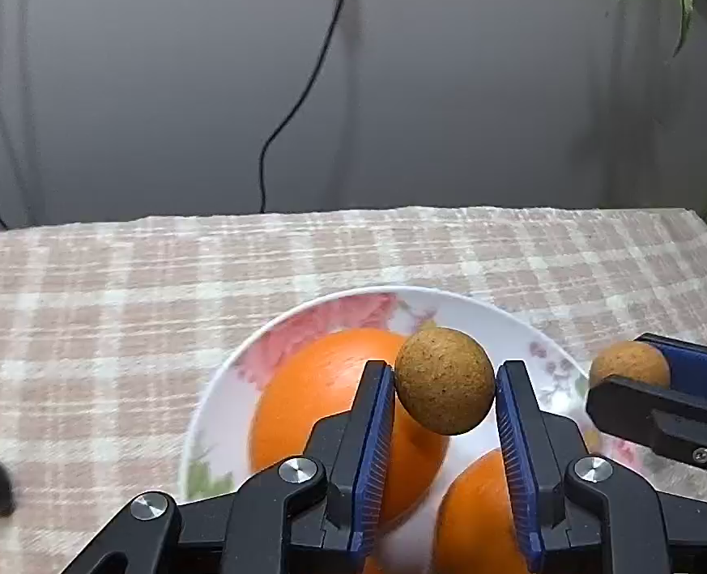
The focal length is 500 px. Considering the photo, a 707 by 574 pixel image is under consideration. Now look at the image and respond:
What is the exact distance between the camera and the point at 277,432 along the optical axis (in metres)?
0.14

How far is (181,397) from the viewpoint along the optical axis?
0.667 feet

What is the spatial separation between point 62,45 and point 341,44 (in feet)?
0.72

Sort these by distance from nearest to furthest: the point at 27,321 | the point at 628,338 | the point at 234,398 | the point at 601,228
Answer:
1. the point at 234,398
2. the point at 27,321
3. the point at 628,338
4. the point at 601,228

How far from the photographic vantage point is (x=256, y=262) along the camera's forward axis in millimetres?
257

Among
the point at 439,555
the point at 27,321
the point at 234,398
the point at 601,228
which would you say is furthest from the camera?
the point at 601,228

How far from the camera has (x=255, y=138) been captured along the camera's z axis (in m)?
0.41

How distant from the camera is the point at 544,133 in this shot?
476mm

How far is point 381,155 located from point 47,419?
366mm

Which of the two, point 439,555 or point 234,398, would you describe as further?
point 234,398

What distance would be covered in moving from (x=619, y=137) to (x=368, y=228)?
0.39 metres

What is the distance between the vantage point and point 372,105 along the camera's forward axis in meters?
0.41

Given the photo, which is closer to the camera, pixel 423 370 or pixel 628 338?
pixel 423 370

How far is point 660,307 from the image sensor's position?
0.29 meters

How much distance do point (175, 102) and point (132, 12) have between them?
84 mm

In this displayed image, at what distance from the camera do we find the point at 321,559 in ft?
0.23

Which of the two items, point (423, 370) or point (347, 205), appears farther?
point (347, 205)

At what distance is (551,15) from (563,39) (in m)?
0.03

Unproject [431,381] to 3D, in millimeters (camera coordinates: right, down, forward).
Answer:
(18, 22, 114)

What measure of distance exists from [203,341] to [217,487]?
0.08m

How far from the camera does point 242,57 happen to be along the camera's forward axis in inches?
13.53

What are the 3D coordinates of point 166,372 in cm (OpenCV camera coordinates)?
(-8.4, 3.8, 20.9)

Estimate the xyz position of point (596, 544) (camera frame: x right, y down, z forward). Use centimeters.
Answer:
(3.5, 4.1, 6.3)
